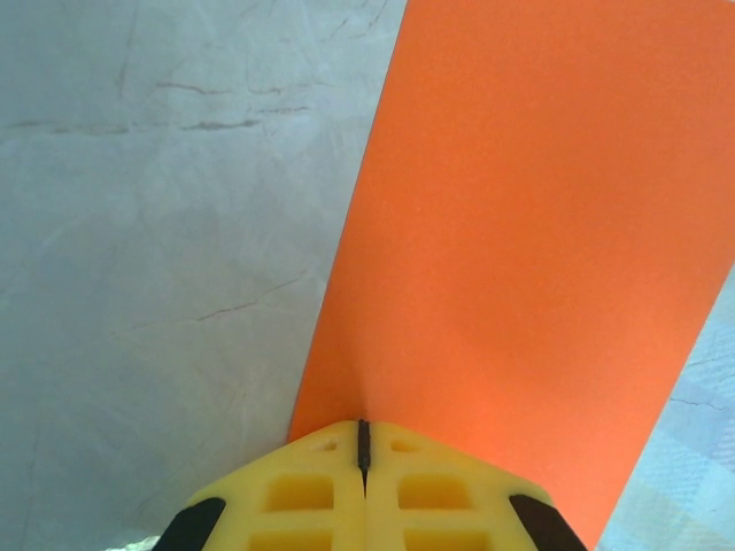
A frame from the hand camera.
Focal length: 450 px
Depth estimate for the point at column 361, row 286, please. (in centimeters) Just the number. 8.1
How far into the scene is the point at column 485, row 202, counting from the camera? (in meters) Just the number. 0.086
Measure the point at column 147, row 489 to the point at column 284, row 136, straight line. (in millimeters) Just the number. 60
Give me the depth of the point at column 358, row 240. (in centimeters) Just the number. 7.8
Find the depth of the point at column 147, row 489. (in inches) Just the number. 2.8
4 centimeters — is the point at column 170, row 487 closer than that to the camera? nope
